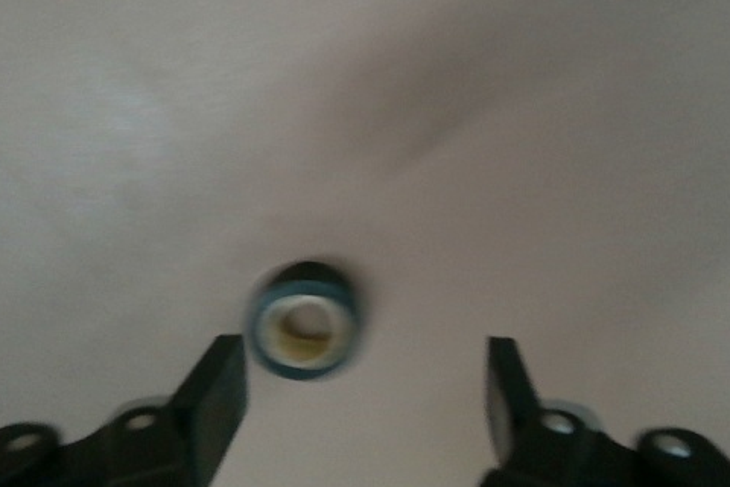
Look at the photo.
The axial distance from the jaws to the small tape roll located at (306, 320) is 11 cm.
Laterally, the small tape roll located at (306, 320) lies away from the gripper tips by 4 cm left.
